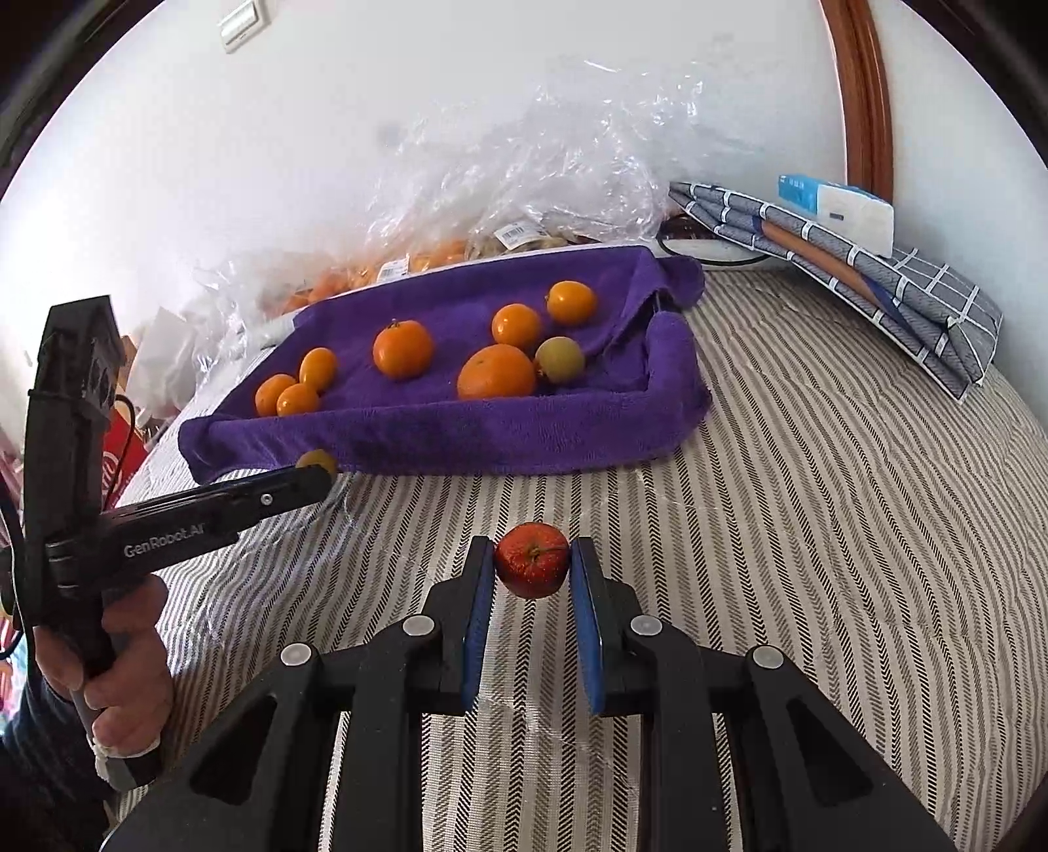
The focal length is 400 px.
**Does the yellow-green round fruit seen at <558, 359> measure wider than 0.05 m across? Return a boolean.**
false

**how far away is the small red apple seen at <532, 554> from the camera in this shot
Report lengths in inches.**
4.5 in

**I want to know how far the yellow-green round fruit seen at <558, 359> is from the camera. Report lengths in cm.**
20.4 cm

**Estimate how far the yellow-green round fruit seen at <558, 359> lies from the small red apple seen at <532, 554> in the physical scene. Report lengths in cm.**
11.9 cm

